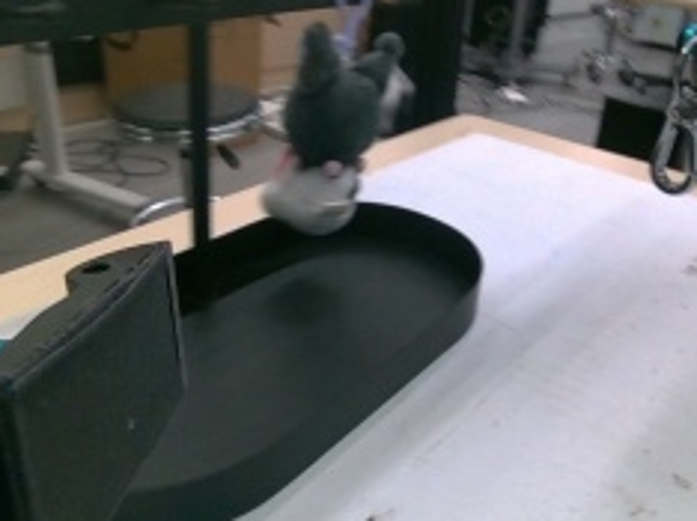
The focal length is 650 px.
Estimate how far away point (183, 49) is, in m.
2.099
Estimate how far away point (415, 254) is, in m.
0.469
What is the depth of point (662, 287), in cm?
46.5
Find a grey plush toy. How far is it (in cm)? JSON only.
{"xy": [338, 93], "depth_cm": 37.7}
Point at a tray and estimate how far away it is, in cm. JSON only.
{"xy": [323, 317], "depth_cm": 39.7}
